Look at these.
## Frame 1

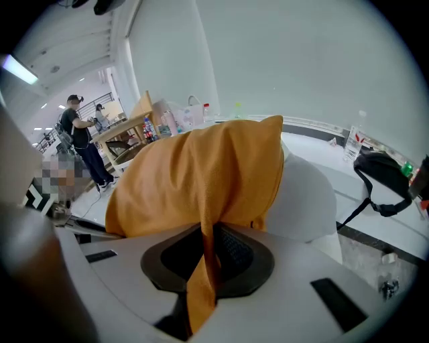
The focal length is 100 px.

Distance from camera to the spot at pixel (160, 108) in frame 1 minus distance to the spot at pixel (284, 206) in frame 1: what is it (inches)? 41.2 inches
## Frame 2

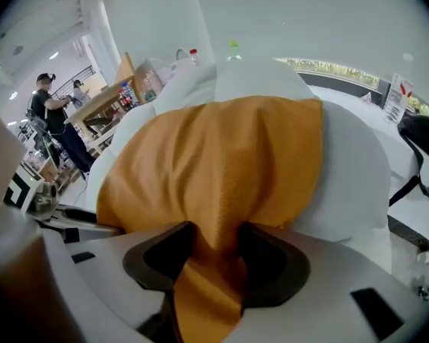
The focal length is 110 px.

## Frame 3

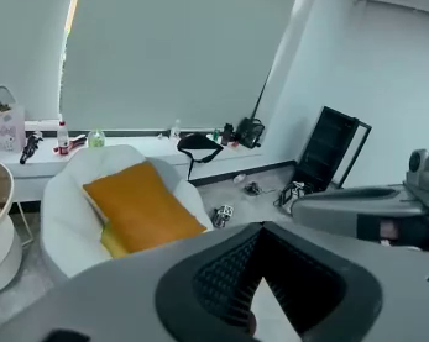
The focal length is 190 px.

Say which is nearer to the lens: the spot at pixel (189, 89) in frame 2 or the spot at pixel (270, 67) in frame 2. The spot at pixel (270, 67) in frame 2
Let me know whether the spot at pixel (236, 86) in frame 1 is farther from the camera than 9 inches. Yes
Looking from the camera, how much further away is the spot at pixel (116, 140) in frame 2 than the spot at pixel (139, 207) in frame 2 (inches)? 8.9 inches
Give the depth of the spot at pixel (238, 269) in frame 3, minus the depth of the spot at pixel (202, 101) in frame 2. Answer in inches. -6.8 inches
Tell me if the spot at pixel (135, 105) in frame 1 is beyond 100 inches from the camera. No
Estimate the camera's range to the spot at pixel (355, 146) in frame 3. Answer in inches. 69.9 inches
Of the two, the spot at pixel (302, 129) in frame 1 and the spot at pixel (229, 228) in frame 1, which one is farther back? The spot at pixel (302, 129) in frame 1
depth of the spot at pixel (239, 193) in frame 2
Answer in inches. 3.8 inches
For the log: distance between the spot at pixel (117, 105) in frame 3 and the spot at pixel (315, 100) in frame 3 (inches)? 90.3 inches
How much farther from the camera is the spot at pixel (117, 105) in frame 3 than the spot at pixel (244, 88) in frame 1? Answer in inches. 27.6 inches
